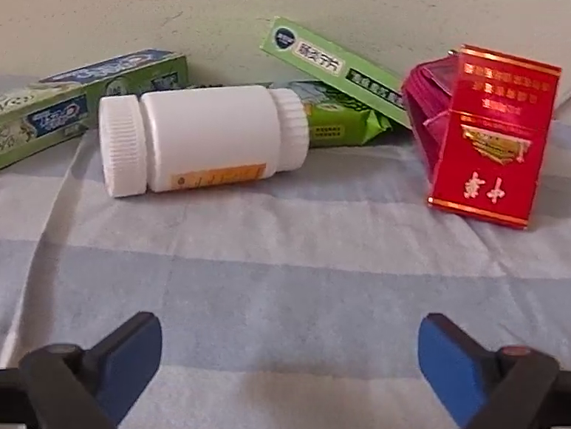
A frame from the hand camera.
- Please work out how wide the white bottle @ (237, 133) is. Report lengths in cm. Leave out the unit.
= 4.8
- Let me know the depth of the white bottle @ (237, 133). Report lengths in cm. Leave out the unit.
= 27.0
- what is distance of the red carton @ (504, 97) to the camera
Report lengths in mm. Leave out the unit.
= 265
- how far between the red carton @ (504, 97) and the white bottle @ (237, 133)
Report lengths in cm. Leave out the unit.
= 13.8
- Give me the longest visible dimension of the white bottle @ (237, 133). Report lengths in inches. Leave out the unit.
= 4.1
